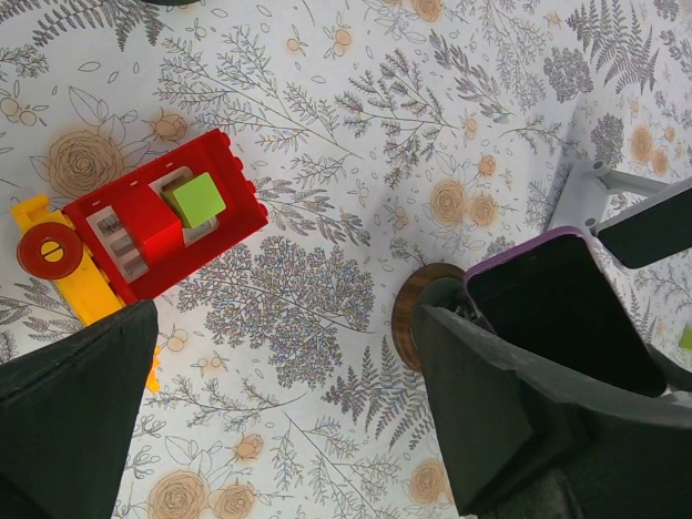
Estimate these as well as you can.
In the camera's view, should the gripper head right or left to get from the phone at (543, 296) to the green block at (194, 197)?
(A) left
(B) right
(A) left
If the phone were slid sideways to the nearer side edge of the photo, which edge would it reach, left or right?
(A) right
(B) left
(A) right
